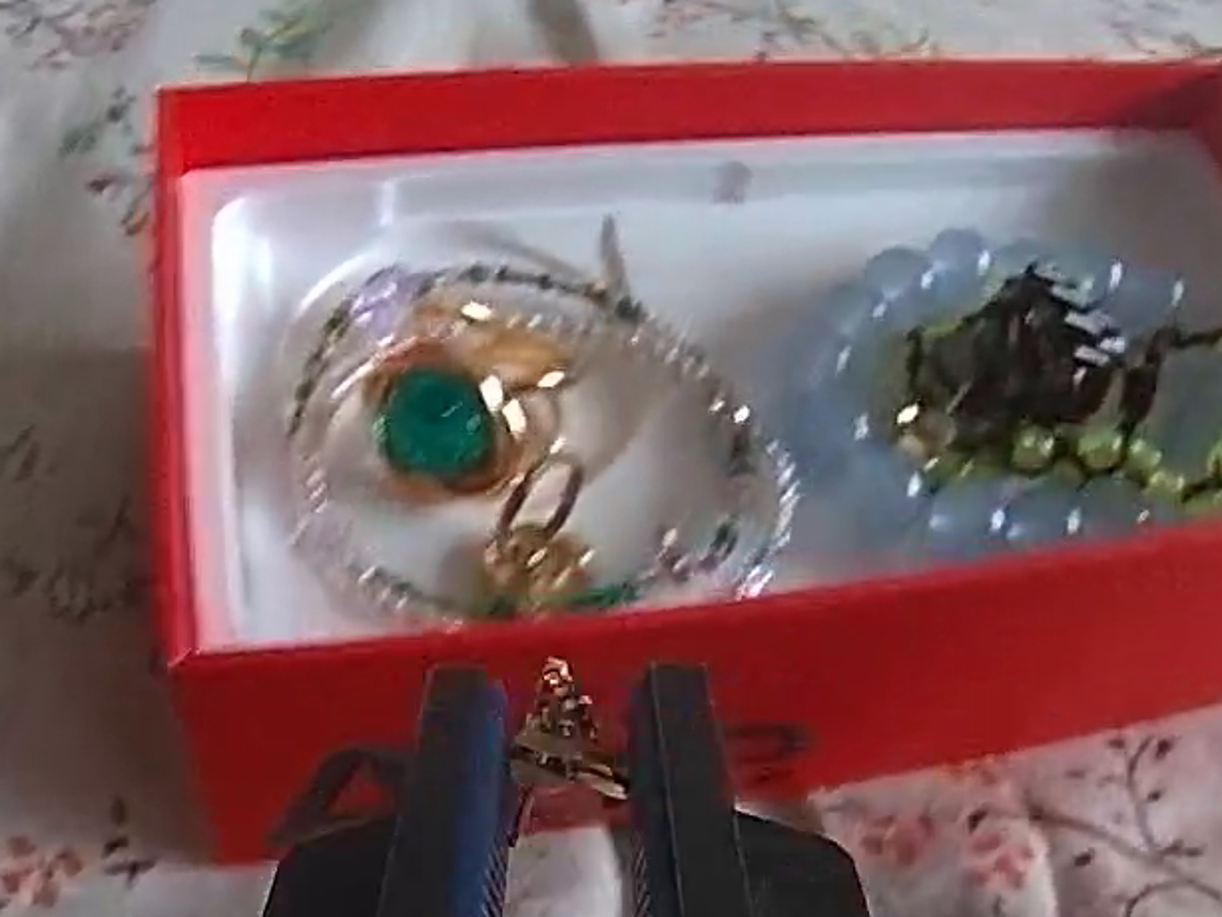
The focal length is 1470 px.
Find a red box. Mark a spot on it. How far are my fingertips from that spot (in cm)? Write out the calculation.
Where the fingertips would meet: at (585, 689), depth ≈ 13.1 cm
Red box: at (908, 670), depth ≈ 17.5 cm
Forward = object depth - fingertip depth = 17.5 - 13.1 = 4.4 cm
Right of the fingertips ≈ 4.0 cm
Down from the fingertips ≈ 1.0 cm
Straight-line distance = √(forward² + right² + down²) = √(4.4² + 4.0² + 1.0²) = 6.0 cm
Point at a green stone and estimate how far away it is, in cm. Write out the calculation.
Pixel: (433, 427)
Edge pixels: (373, 426), (497, 426)
Apparent size = 497 - 373 = 124 px
Real size ≈ 1.6 cm
Distance from the camera = focal length × real size / apparent size = 1470 × 1.6 / 124 = 19.0 cm
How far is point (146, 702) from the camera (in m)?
0.196
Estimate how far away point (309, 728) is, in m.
0.157
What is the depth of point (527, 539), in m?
0.182
